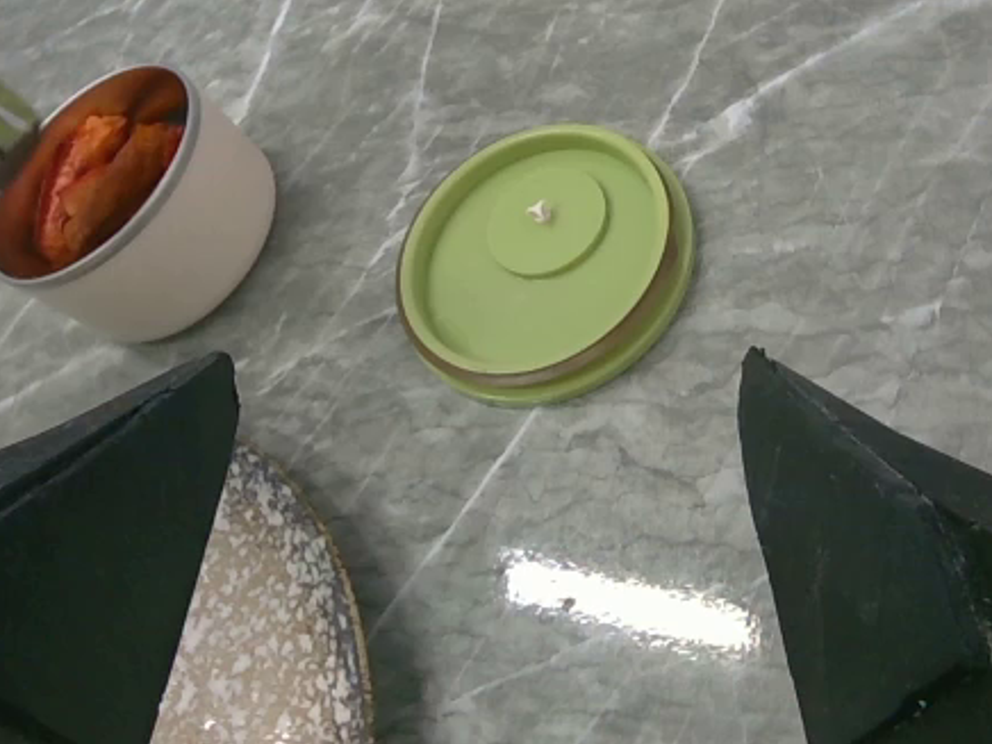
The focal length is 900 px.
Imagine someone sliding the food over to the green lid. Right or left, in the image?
right
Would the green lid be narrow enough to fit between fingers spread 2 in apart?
nope
